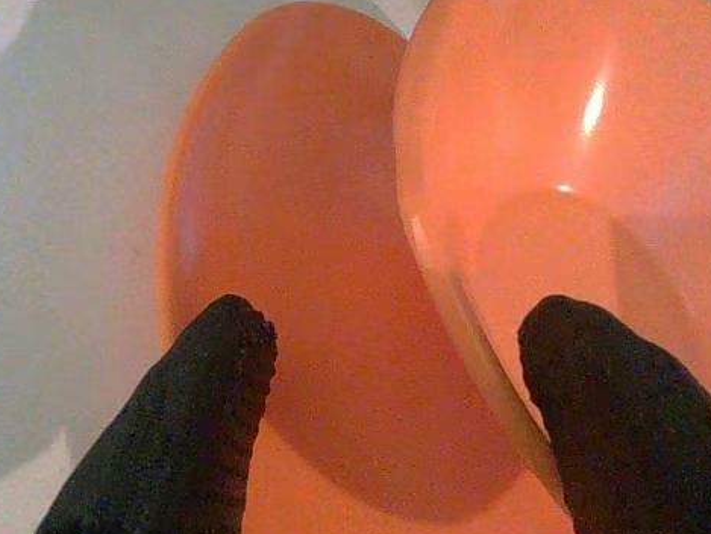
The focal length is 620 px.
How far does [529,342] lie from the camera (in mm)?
97

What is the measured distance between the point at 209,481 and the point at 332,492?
0.165 ft

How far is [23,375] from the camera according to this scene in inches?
4.33

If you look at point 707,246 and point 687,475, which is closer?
point 687,475

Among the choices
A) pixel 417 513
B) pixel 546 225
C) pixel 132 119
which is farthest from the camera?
pixel 546 225

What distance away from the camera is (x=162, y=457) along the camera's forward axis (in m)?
0.06

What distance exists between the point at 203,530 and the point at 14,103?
114mm

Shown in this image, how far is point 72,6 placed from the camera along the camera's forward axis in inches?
6.37

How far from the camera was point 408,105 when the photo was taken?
0.10m

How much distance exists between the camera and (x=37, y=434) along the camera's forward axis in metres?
0.11

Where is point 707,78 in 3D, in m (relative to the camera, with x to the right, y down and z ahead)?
(0.107, -0.057, 0.188)

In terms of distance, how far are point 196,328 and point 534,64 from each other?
0.12m

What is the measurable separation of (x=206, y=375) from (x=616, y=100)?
6.32 inches

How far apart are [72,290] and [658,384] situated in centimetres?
10.7

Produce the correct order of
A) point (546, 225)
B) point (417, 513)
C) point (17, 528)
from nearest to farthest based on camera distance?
point (17, 528)
point (417, 513)
point (546, 225)

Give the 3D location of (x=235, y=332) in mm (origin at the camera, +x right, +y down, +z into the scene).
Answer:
(-17, 10, 89)

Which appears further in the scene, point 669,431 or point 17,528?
point 17,528

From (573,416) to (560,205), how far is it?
12.1 cm

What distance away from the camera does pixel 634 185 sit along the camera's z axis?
19.8cm

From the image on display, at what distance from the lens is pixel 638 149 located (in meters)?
0.19

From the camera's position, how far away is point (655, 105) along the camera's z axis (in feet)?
0.62

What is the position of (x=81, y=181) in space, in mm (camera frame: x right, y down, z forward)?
(-61, -19, 137)

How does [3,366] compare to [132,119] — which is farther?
[132,119]
